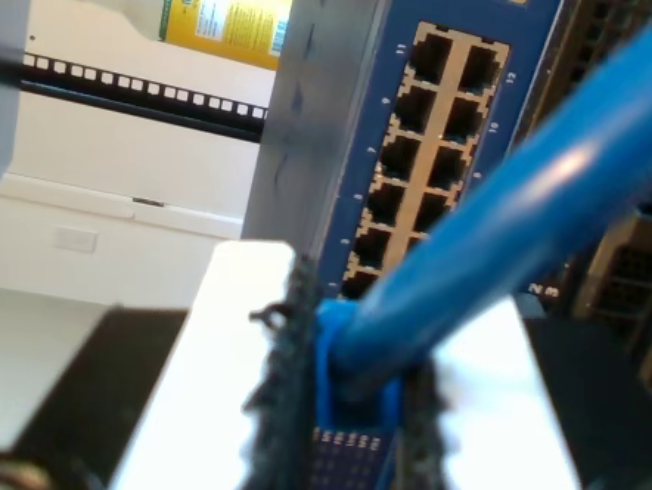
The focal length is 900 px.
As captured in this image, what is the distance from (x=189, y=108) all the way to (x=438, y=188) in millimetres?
718

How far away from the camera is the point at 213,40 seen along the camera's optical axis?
716 millimetres

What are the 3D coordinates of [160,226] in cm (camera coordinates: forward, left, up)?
(318.2, 57.6, 6.3)

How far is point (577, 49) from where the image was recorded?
236mm

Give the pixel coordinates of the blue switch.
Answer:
(342, 107)

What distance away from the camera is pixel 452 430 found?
0.075 meters

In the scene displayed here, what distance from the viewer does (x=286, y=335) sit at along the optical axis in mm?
89

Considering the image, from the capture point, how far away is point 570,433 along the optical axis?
0.074 meters

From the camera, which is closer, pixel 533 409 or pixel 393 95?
pixel 533 409

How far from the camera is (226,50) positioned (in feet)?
2.385

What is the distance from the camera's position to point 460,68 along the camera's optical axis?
0.796 ft

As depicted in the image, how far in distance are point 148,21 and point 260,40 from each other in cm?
8.5

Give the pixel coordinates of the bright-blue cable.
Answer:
[609,136]

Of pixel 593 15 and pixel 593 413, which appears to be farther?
pixel 593 15

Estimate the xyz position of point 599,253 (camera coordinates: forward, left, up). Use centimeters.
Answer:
(26.3, -8.1, -0.2)

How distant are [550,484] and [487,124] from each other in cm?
19.1

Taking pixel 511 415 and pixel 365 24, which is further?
pixel 365 24

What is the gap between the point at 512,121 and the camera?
0.817 feet

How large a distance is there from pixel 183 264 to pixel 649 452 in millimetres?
3217
